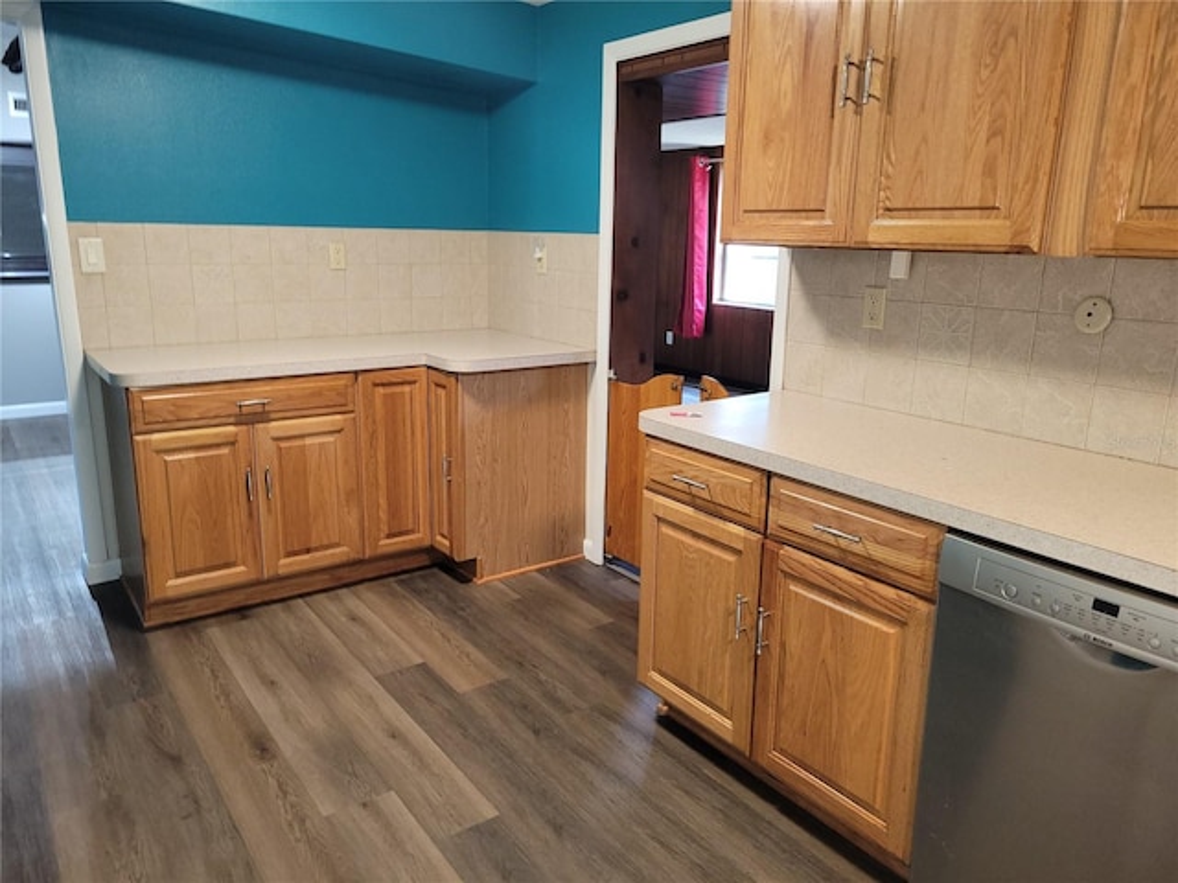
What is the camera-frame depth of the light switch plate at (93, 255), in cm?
291.0
